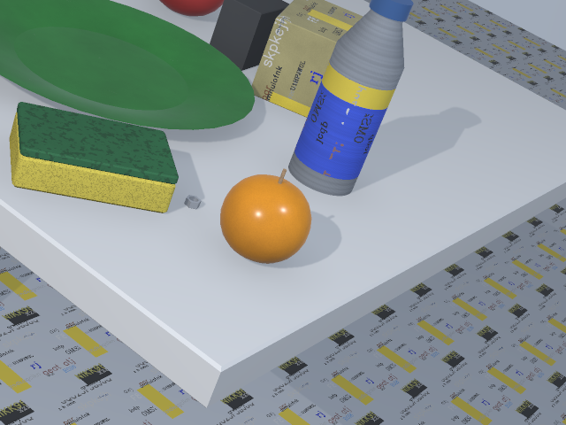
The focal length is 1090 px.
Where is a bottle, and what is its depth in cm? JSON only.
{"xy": [352, 100], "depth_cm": 80.8}
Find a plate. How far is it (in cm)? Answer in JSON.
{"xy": [120, 65], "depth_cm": 91.5}
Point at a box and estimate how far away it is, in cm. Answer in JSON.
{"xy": [245, 29], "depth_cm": 99.7}
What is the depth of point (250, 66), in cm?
102.5
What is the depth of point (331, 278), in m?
0.732
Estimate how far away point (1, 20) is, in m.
0.894
